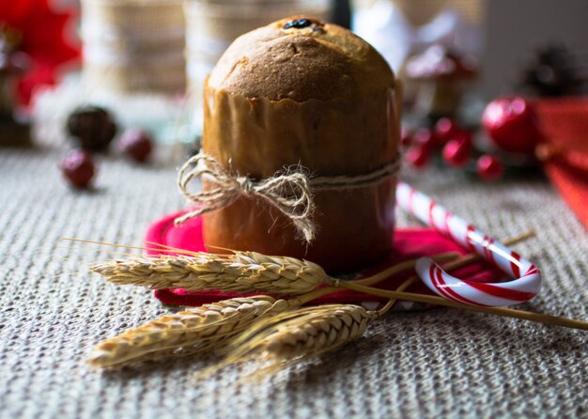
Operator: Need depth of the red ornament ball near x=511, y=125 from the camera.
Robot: The distance between the camera and the red ornament ball near x=511, y=125 comes out to 56.0 cm.
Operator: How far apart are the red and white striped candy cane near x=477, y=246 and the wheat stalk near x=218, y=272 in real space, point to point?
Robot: A string stretched from the red and white striped candy cane near x=477, y=246 to the wheat stalk near x=218, y=272 would measure 10.9 cm.
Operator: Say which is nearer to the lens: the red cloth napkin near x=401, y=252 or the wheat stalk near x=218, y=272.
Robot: Depth-wise, of the red cloth napkin near x=401, y=252 and the wheat stalk near x=218, y=272, the nearer is the wheat stalk.
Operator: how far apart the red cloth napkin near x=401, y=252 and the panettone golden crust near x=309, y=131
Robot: The direct distance between the red cloth napkin near x=401, y=252 and the panettone golden crust near x=309, y=131 works out to 7.4 cm.
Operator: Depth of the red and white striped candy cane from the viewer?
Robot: Looking through the camera, the red and white striped candy cane is about 43.3 cm away.
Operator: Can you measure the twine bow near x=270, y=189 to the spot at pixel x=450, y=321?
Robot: The vector from the twine bow near x=270, y=189 to the spot at pixel x=450, y=321 has a length of 7.8 cm.
